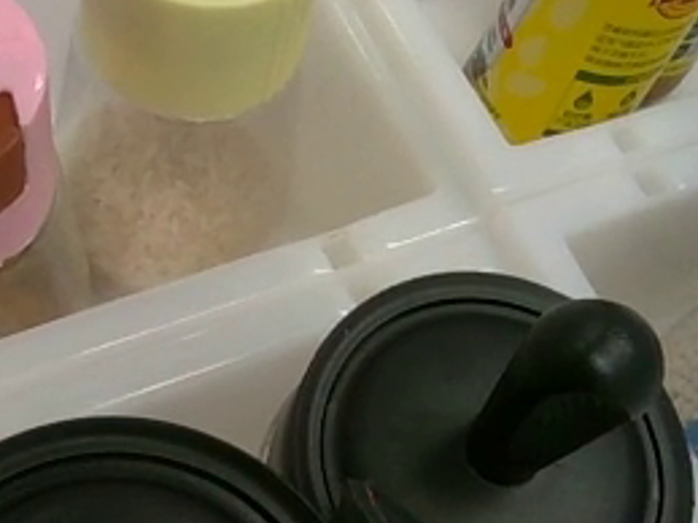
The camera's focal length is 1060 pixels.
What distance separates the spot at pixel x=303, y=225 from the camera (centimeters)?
26.0cm
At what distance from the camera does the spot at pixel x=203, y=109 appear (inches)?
8.4in
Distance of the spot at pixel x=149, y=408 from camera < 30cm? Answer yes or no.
yes
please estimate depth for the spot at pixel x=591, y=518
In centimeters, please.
15.5cm
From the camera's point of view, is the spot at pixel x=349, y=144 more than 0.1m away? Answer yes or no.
yes
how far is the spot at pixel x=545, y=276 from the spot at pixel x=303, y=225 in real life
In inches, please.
2.8in
